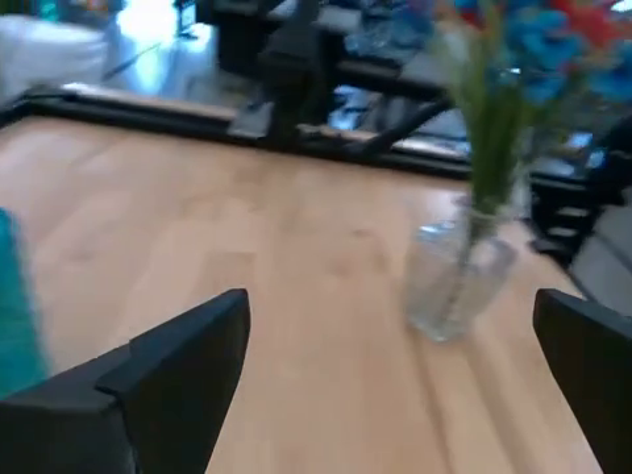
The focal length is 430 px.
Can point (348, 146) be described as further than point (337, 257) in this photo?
Yes

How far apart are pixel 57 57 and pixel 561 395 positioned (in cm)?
267.7

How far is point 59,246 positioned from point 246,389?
0.758 feet

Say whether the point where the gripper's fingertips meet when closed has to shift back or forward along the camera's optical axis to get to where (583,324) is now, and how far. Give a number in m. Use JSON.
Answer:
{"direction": "back", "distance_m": 0.026}

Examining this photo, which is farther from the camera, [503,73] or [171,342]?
[503,73]

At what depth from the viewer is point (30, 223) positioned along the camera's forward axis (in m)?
0.430

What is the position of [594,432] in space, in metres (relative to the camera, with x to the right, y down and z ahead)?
(0.056, 0.039, 0.080)

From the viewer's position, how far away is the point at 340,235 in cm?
50.4

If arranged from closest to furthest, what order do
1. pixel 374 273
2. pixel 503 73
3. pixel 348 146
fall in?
1. pixel 503 73
2. pixel 374 273
3. pixel 348 146

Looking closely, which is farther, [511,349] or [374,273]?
[374,273]

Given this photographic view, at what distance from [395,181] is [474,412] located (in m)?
0.415

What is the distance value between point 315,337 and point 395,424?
3.80 inches

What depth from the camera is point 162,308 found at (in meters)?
0.361

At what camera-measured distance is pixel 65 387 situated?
0.207ft

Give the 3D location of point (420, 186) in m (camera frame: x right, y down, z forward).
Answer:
(0.168, -0.081, 0.668)

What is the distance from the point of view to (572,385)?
0.087m

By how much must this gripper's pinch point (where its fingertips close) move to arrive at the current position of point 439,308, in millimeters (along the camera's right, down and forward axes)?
(86, 41, 250)

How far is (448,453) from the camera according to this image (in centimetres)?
28.5

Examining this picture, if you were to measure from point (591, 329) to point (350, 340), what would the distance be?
29.2cm

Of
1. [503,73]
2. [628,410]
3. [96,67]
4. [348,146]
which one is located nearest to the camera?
[628,410]

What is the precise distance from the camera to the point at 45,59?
2.250m

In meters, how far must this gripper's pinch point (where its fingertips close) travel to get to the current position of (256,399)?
0.224

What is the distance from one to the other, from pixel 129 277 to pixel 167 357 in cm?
34.6

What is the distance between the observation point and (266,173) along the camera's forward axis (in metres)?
0.610

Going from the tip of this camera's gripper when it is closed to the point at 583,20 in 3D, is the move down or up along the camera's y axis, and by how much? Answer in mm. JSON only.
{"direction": "up", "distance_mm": 155}

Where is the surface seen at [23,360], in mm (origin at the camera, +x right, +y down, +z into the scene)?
(-168, 71, 259)

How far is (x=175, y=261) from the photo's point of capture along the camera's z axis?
41.7 centimetres
